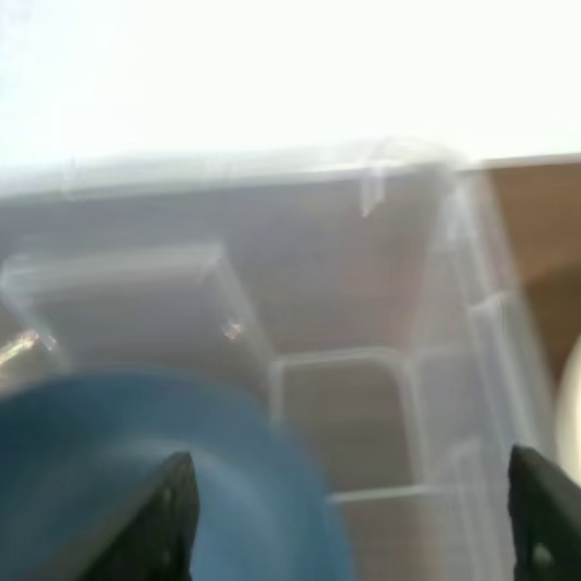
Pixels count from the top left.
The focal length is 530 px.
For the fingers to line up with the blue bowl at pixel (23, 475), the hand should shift 13.0 centimeters to the left.
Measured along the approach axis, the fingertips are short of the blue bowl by 8.9 centimeters.
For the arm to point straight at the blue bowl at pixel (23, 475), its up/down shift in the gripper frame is 8.7 centimeters down.
